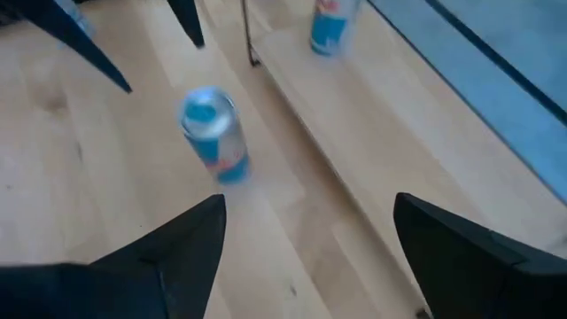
the silver-and-blue canned beverage near column 209, row 122 left/right of gripper:
Left
the silver-and-blue canned beverage near column 209, row 122 forward separation from the gripper tips along the gripper's pointing direction:
14 centimeters
